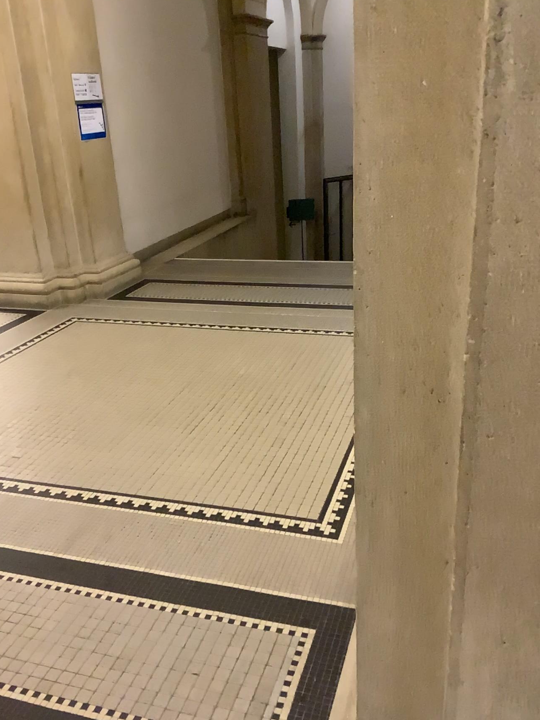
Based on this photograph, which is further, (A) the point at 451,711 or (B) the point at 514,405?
(A) the point at 451,711

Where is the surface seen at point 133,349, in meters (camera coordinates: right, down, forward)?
(-0.94, -0.07, 4.57)

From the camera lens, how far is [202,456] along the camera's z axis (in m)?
3.14

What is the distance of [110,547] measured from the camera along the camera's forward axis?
2513 mm

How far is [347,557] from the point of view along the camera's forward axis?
235cm

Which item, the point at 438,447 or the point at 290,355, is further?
the point at 290,355

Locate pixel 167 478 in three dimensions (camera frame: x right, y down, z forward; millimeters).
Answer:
(-454, 525, 2967)

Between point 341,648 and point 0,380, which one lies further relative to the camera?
point 0,380

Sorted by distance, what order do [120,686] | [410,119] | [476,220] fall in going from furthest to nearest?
1. [120,686]
2. [410,119]
3. [476,220]

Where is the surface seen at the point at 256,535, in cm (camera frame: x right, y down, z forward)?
(-5, 67, 255)

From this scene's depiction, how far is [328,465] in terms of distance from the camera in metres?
3.00

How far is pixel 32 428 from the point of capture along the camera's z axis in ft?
11.5

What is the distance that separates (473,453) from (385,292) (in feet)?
0.98

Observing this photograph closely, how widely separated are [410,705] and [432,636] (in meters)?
0.21

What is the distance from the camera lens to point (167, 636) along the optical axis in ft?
6.81

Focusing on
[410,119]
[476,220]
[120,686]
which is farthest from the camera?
[120,686]

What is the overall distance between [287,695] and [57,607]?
0.85 metres

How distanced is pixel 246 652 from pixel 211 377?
2.19m

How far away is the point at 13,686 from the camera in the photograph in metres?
1.92

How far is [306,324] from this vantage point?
192 inches

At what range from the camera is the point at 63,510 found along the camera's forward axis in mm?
2777

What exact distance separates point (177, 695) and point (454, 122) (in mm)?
1639

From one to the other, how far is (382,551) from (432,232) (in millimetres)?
616
